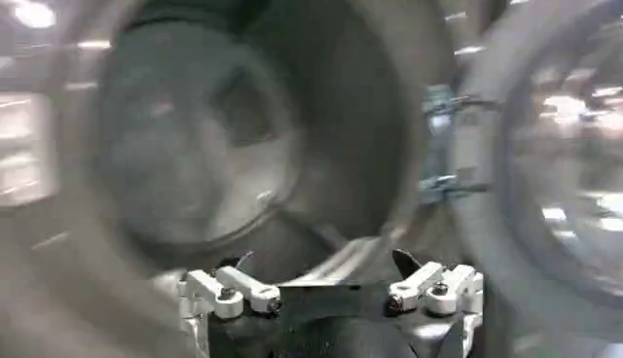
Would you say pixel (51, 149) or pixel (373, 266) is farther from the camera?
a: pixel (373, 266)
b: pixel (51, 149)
a
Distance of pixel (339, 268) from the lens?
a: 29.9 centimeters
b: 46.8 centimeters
b
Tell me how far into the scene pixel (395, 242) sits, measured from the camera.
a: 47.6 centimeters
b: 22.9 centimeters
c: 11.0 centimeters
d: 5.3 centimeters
a
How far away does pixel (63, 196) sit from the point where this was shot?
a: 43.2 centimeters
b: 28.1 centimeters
b
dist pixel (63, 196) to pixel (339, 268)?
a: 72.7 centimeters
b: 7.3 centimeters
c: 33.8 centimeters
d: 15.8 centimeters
c
